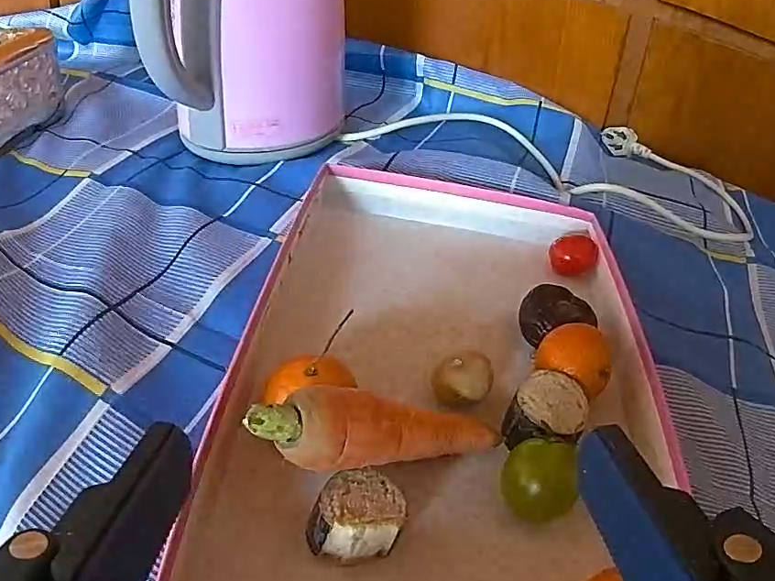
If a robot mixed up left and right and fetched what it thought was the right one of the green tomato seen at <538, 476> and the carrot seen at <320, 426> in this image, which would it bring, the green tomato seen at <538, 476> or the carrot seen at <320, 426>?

The carrot

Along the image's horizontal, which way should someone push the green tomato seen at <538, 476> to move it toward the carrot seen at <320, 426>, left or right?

Left

